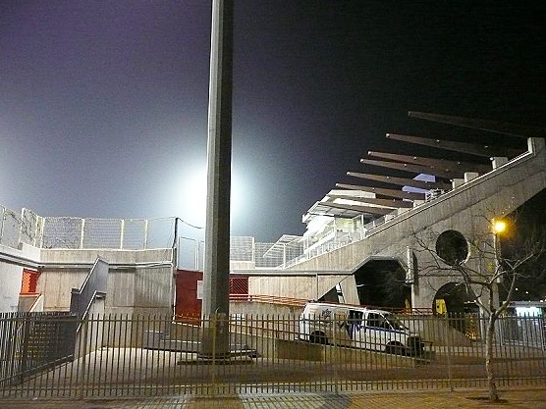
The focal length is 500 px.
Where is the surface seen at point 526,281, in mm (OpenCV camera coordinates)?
(24387, 7455, 48300)

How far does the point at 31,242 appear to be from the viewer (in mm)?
28387

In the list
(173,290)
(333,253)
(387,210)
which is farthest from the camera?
(387,210)

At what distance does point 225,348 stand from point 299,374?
2.77m

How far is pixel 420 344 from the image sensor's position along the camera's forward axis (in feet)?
53.4

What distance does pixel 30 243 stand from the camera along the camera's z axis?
28137 millimetres

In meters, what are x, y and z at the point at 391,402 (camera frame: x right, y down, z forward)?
(2.72, 4.55, 11.58)

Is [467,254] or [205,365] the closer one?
[205,365]

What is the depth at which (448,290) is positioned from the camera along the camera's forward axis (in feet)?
123

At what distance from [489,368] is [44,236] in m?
26.4

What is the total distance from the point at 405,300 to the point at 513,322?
23.9 meters

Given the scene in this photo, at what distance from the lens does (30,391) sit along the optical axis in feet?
42.9

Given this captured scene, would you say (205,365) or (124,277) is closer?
(205,365)

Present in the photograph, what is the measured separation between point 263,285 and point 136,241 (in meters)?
9.69

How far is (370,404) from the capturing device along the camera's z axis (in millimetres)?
11397

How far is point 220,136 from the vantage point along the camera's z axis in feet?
67.0

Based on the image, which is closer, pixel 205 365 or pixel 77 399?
pixel 77 399

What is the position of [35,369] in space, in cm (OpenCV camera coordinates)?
(-712, 496, 1524)

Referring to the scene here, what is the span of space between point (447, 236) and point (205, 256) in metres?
24.5

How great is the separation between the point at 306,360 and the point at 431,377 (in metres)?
5.99

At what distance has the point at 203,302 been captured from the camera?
19.5m

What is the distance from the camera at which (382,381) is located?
1328 cm

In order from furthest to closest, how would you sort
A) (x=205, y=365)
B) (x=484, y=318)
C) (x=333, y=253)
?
(x=333, y=253)
(x=205, y=365)
(x=484, y=318)
